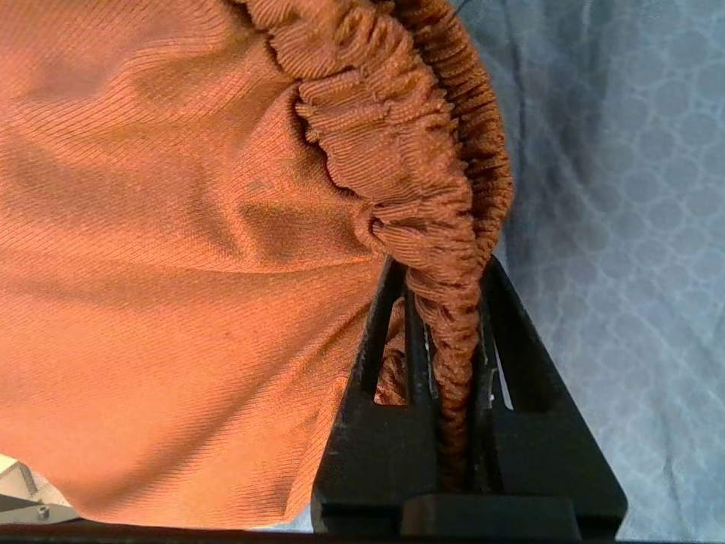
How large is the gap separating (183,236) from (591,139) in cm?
10.6

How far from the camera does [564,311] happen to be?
11.7cm

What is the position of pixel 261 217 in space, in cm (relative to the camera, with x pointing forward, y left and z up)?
(12.9, 2.6, 1.4)

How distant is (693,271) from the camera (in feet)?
0.34

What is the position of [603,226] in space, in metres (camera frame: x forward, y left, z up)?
(0.106, -0.054, 0.010)

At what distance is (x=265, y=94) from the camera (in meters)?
0.12

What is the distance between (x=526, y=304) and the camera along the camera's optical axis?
0.12 meters

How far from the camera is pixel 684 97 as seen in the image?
9.1 cm

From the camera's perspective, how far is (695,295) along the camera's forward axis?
0.10 m

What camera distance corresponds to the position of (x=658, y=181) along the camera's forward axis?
3.87 inches

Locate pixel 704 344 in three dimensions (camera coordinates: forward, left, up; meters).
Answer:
(0.109, -0.081, -0.017)

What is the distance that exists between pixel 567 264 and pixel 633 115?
35 millimetres

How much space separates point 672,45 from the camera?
8.8 centimetres

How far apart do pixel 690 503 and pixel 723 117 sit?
10.4 cm

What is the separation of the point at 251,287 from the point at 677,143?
0.11 m

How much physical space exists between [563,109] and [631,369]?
2.59 inches

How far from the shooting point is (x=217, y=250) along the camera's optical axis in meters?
0.13

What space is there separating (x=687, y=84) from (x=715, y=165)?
0.058ft
